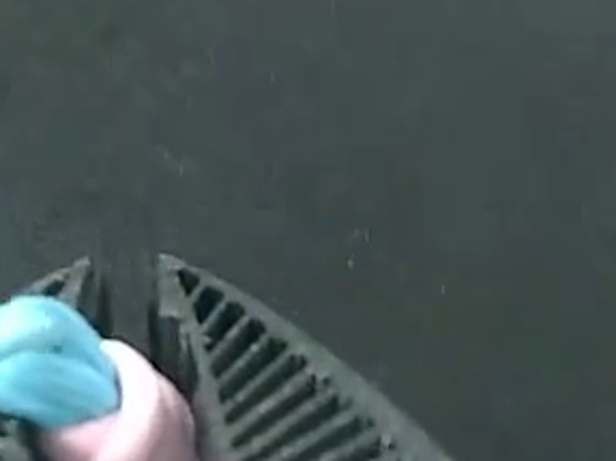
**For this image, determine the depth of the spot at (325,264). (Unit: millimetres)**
268

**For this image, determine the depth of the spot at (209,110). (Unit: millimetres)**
298

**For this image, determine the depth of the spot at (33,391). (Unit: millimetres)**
105

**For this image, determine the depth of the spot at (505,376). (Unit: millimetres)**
253

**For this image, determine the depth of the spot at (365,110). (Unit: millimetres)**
305

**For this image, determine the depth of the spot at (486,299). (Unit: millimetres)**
266

